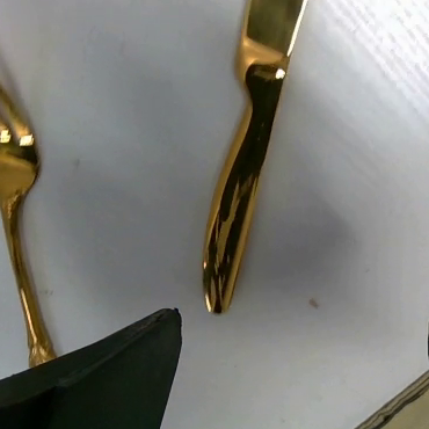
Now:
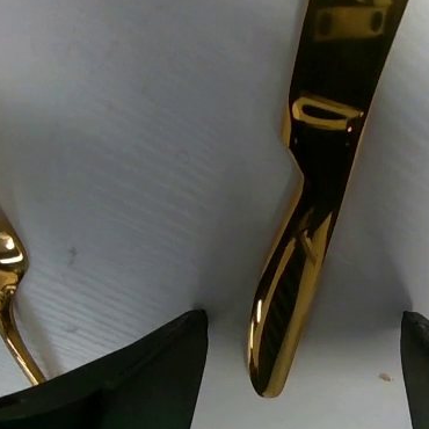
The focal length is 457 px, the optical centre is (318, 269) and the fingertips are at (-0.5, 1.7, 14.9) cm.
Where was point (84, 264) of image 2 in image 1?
[84, 175]
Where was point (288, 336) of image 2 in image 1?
[237, 249]
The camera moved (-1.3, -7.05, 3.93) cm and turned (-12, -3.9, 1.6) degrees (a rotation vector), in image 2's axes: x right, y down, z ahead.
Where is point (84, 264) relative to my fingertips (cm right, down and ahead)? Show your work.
In image 1: (84, 175)
Lens distortion: small
Without the rotation = (84, 175) rotated by (12, 3.9, -1.6) degrees = (104, 81)
Parallax in y = 81 - 264 = -183 px
Pixels from centre = 81 - 269 = -188 px
Depth = (focal length * move down - pixels from centre * move ahead) / parallax = (457 * (-7.05) - (-188) * 3.93) / (-183) = (-3221.85 - (-738.84)) / (-183) = -2483.01 / (-183) = 13.6 cm
Right of the camera = (x - centre x) * depth / focal length = (84 - 318) * 13.6 / 457 = -7.0 cm
Down from the camera = (y - centre y) * depth / focal length = (264 - 269) * 13.6 / 457 = -0.1 cm
From the fingertips = (right, down, depth) - fingertips = (-7.0, -0.1, 13.6) - (-0.5, 1.7, 14.9) = (-6.5, -1.8, -1.3) cm
Between the fingers? no
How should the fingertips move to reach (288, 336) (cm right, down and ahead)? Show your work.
In image 1: (237, 249)
Lens distortion: small
Without the rotation = (237, 249) rotated by (12, 3.9, -1.6) degrees = (265, 153)
Parallax in y = 153 - 336 = -183 px
Pixels from centre = 153 - 269 = -116 px
Depth = (focal length * move down - pixels from centre * move ahead) / parallax = (457 * (-7.05) - (-116) * 3.93) / (-183) = (-3221.85 - (-455.88)) / (-183) = -2765.97 / (-183) = 15.1 cm
Right of the camera = (x - centre x) * depth / focal length = (288 - 318) * 15.1 / 457 = -1.0 cm
Down from the camera = (y - centre y) * depth / focal length = (336 - 269) * 15.1 / 457 = 2.2 cm
From the fingertips = (right, down, depth) - fingertips = (-1.0, 2.2, 15.1) - (-0.5, 1.7, 14.9) = (-0.5, 0.5, 0.2) cm
Between the fingers? yes
